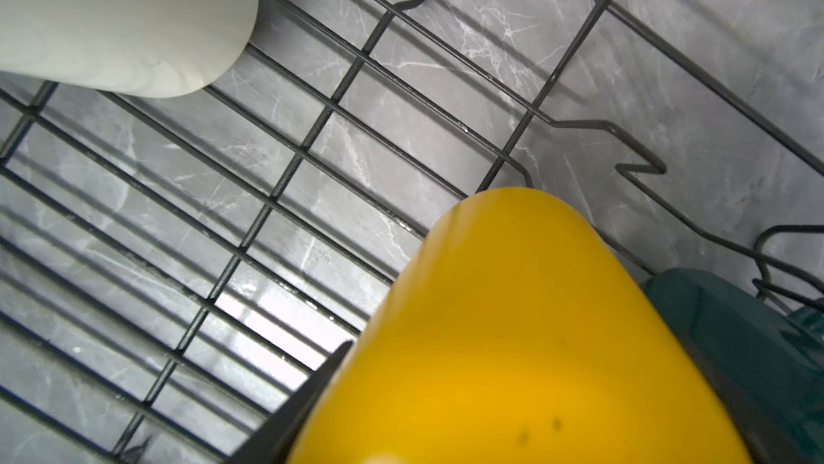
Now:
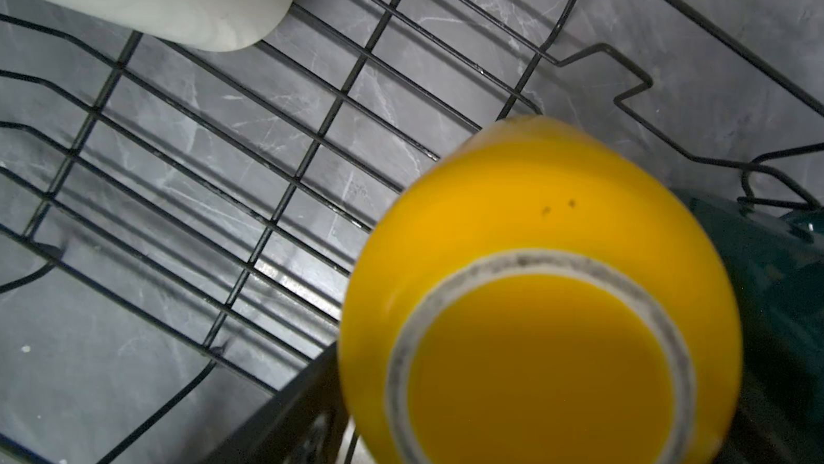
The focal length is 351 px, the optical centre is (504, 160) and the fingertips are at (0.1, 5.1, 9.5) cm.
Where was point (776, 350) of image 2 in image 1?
out of view
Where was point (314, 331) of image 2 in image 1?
[254, 422]
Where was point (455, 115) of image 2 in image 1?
[434, 178]
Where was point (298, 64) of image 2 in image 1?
[250, 114]
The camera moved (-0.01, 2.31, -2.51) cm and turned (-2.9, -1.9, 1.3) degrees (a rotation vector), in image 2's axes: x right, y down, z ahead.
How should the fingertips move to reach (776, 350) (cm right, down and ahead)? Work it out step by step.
In image 1: out of view, so can't triangulate
Estimated depth ≈ 9.2 cm
Right of the camera ≈ 7.2 cm
Down from the camera ≈ 4.7 cm
Offset = (right, down, depth) - fingertips = (7.2, 4.7, 9.2) - (0.1, 5.1, 9.5) = (7.1, -0.4, -0.3) cm
Between the fingers? no
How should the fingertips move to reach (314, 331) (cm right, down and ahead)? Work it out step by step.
In image 1: (254, 422)
Lens distortion: small
Corrected for the turn = (254, 422) rotated by (2.9, 1.9, -1.3) degrees = (285, 395)
Parallax in y = 395 - 331 = 64 px
Pixels from centre = 395 - 160 = 235 px
Depth = (focal length · move down - pixels from centre · move ahead) / parallax = (351 · 2.31 - 235 · (-2.51)) / 64 = (810.81 - (-589.85)) / 64 = 1400.66 / 64 = 21.9 cm
Right of the camera ≈ -12.0 cm
Down from the camera ≈ 10.0 cm
Offset = (right, down, depth) - fingertips = (-12.0, 10.0, 21.9) - (0.1, 5.1, 9.5) = (-12.1, 4.9, 12.4) cm
Between the fingers? no
